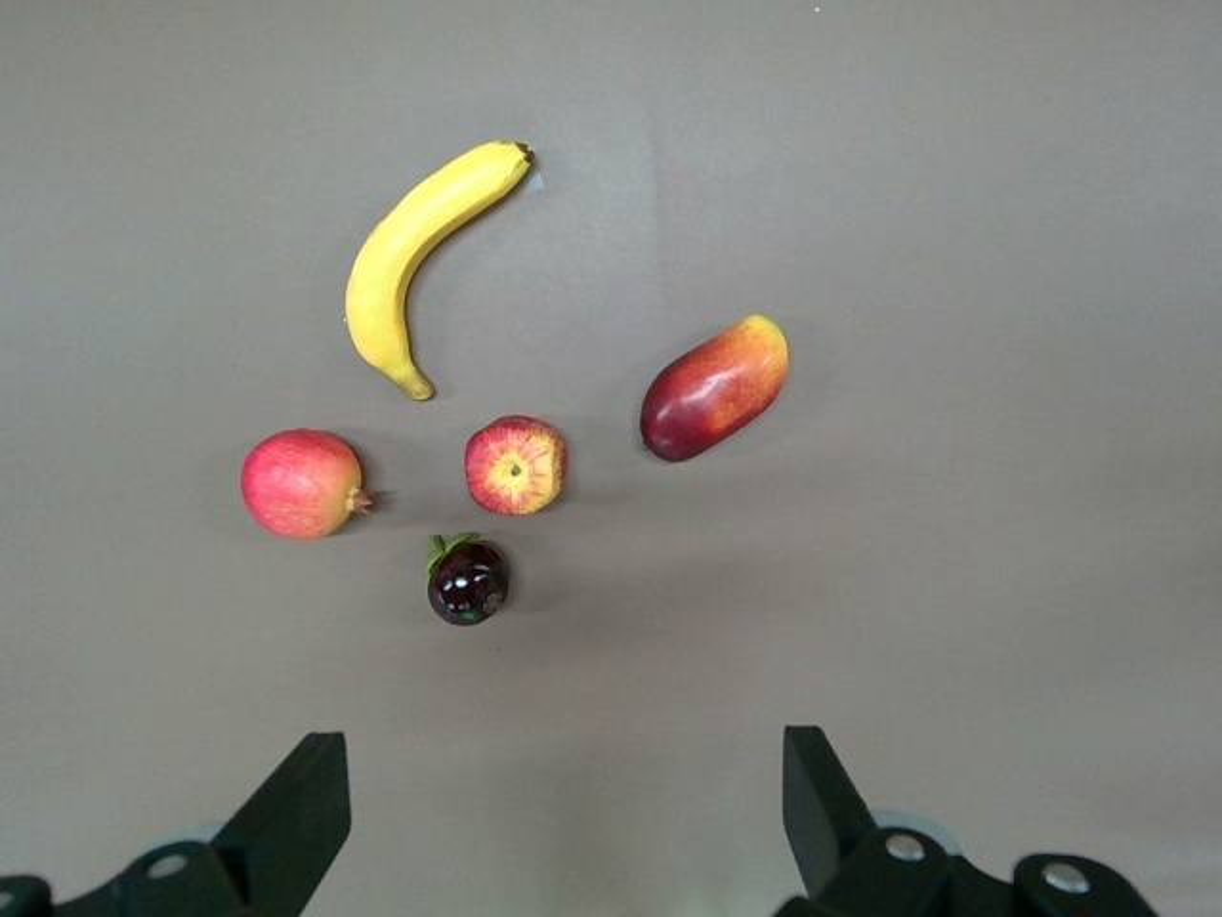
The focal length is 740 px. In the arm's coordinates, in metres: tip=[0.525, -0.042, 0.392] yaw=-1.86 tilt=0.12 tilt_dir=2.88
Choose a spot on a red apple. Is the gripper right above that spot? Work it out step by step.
Red apple: at (516, 457)
Going straight down, the gripper lands at: (600, 442)
Gap right in the image ≈ -0.055 m
Gap up in the image ≈ 0.002 m
Image right, in the arm's axes = (cos(yaw), sin(yaw)) = (cos(-1.86), sin(-1.86)) = (-0.285, -0.958)
Image up, in the arm's axes = (-sin(yaw), cos(yaw)) = (0.958, -0.285)
Move = gap right * image right + gap up * image up = -0.055 * (-0.285, -0.958) + 0.002 * (0.958, -0.285) = (0.018, 0.052) m
Target = tip + move = (0.525, -0.042) + (0.018, 0.052) = (0.543, 0.010) m
Length of the move = sqrt(0.018^2 + 0.052^2) = 0.055 m
Lined up (within 0.02 m)? 0.055 >= 0.02, so no
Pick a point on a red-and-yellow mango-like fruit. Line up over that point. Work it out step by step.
Red-and-yellow mango-like fruit: at (722, 383)
Going straight down, the gripper lands at: (600, 442)
Gap right in the image ≈ 0.084 m
Gap up in the image ≈ 0.048 m
Image right, in the arm's axes = (cos(yaw), sin(yaw)) = (cos(-1.86), sin(-1.86)) = (-0.285, -0.958)
Image up, in the arm's axes = (-sin(yaw), cos(yaw)) = (0.958, -0.285)
Move = gap right * image right + gap up * image up = 0.084 * (-0.285, -0.958) + 0.048 * (0.958, -0.285) = (0.022, -0.094) m
Target = tip + move = (0.525, -0.042) + (0.022, -0.094) = (0.547, -0.136) m
Length of the move = sqrt(0.022^2 + (-0.094)^2) = 0.097 m
Already lined up (within 0.02 m)? 0.097 >= 0.02, so no
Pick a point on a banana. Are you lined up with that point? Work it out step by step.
Banana: at (485, 172)
Going straight down, the gripper lands at: (600, 442)
Gap right in the image ≈ -0.069 m
Gap up in the image ≈ 0.187 m
Image right, in the arm's axes = (cos(yaw), sin(yaw)) = (cos(-1.86), sin(-1.86)) = (-0.285, -0.958)
Image up, in the arm's axes = (-sin(yaw), cos(yaw)) = (0.958, -0.285)
Move = gap right * image right + gap up * image up = -0.069 * (-0.285, -0.958) + 0.187 * (0.958, -0.285) = (0.199, 0.013) m
Target = tip + move = (0.525, -0.042) + (0.199, 0.013) = (0.724, -0.029) m
Length of the move = sqrt(0.199^2 + 0.013^2) = 0.199 m
Lined up (within 0.02 m)? 0.199 >= 0.02, so no
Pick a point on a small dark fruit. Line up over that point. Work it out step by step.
Small dark fruit: at (468, 572)
Going straight down, the gripper lands at: (600, 442)
Gap right in the image ≈ -0.094 m
Gap up in the image ≈ -0.082 m
Image right, in the arm's axes = (cos(yaw), sin(yaw)) = (cos(-1.86), sin(-1.86)) = (-0.285, -0.958)
Image up, in the arm's axes = (-sin(yaw), cos(yaw)) = (0.958, -0.285)
Move = gap right * image right + gap up * image up = -0.094 * (-0.285, -0.958) + (-0.082) * (0.958, -0.285) = (-0.052, 0.113) m
Target = tip + move = (0.525, -0.042) + (-0.052, 0.113) = (0.473, 0.071) m
Length of the move = sqrt((-0.052)^2 + 0.113^2) = 0.124 m
Already lined up (within 0.02 m)? 0.124 >= 0.02, so no
